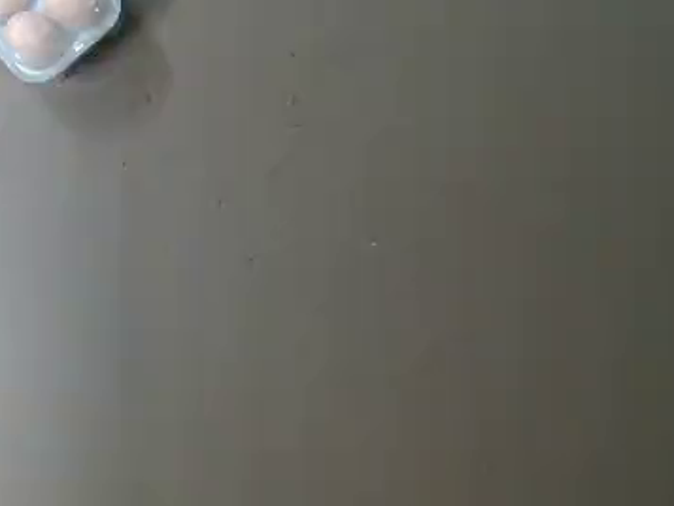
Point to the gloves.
Not in frame
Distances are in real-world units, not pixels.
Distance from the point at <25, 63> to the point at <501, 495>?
0.537 metres
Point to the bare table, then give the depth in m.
<425, 229>, 0.630 metres
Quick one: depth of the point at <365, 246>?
0.625 metres
